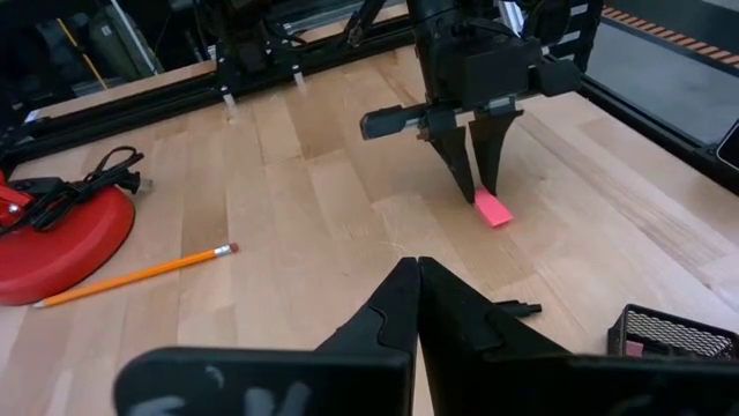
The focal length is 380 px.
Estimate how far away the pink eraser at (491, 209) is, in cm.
36.2
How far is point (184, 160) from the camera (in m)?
0.469
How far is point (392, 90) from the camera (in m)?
0.509
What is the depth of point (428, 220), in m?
0.341
